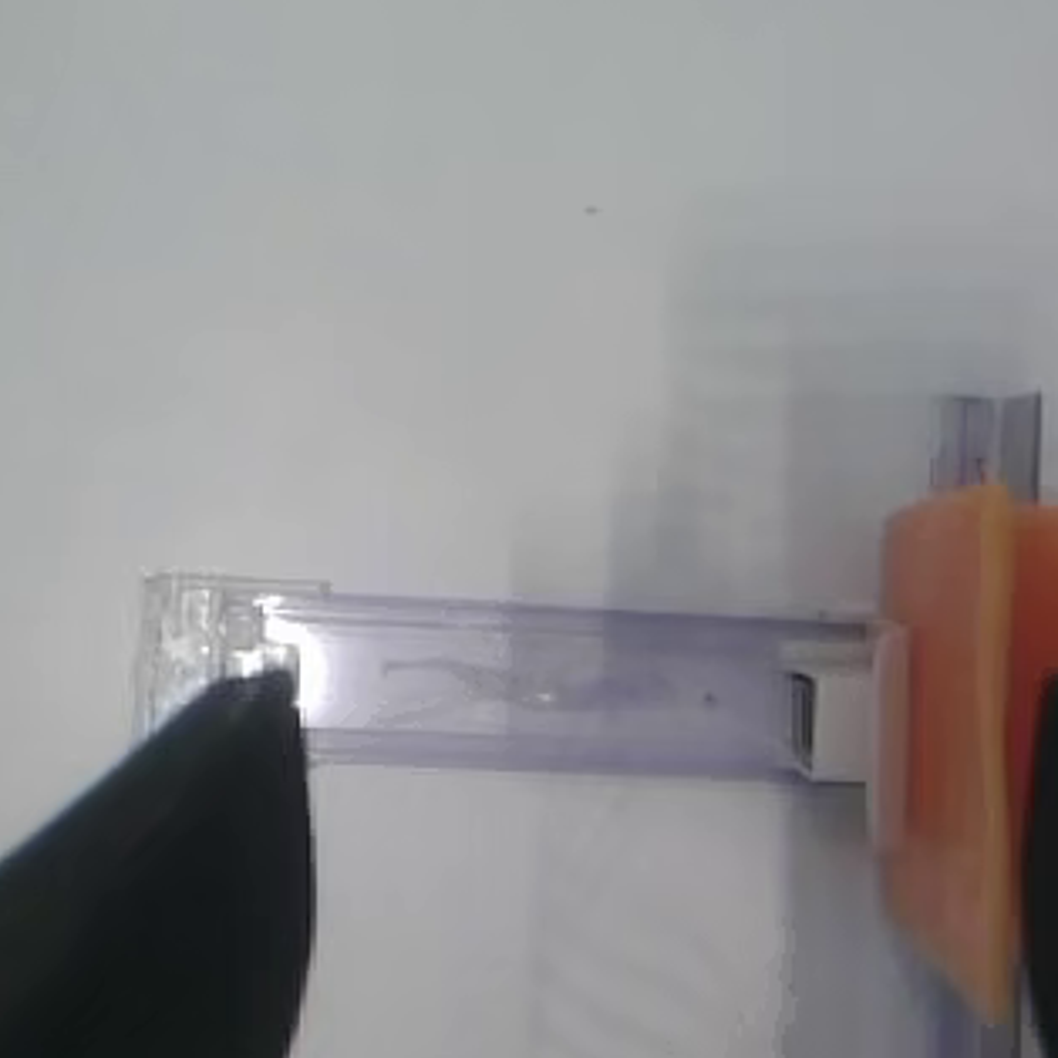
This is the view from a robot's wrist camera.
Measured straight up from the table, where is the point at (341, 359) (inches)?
0.0 in.
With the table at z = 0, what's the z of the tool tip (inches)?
9.1 in.
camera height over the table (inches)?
13.9 in.
